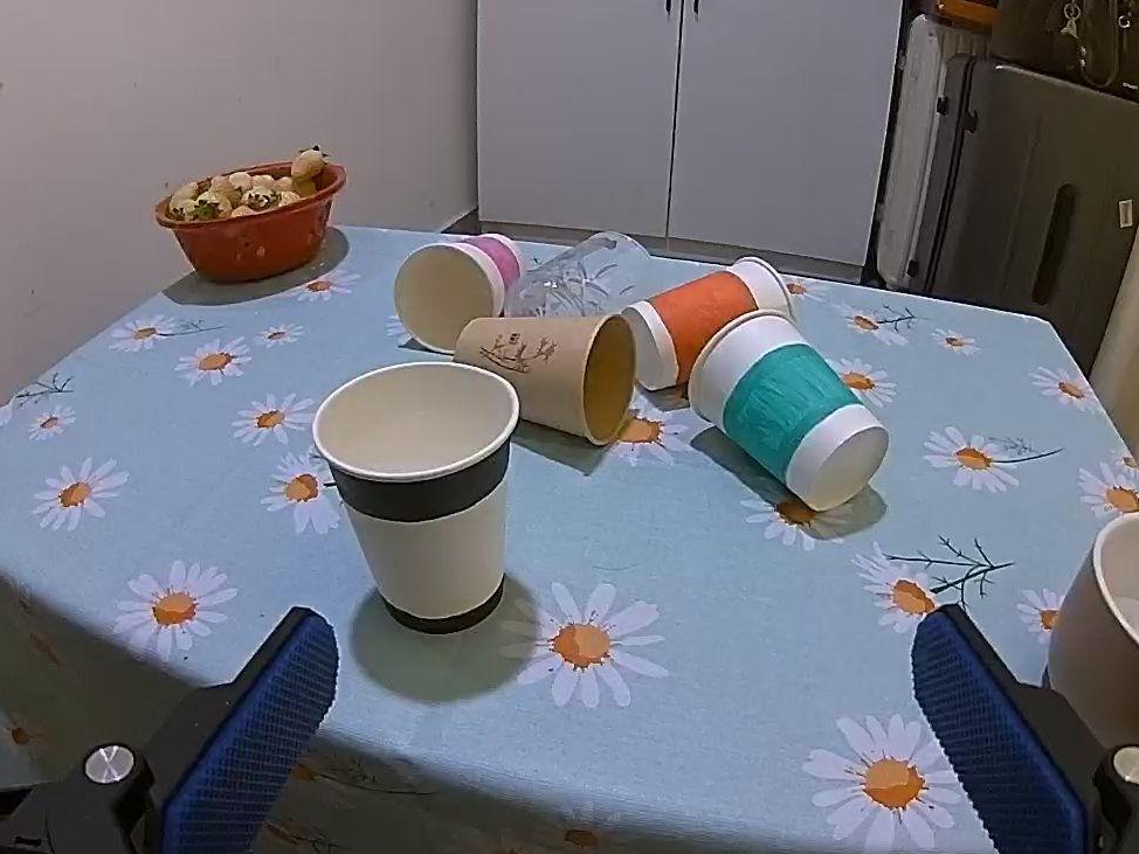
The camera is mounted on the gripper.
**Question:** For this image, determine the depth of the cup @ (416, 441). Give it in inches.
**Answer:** It's roughly 10.8 inches from the lens.

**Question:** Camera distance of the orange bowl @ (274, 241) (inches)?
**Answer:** Somewhere near 21.7 inches.

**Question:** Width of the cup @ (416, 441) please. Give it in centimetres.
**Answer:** Something like 6.0 centimetres.

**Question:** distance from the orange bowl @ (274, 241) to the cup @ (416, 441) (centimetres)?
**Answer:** About 38.5 centimetres apart.

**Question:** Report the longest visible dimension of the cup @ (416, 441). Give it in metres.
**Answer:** Around 0.104 metres long.

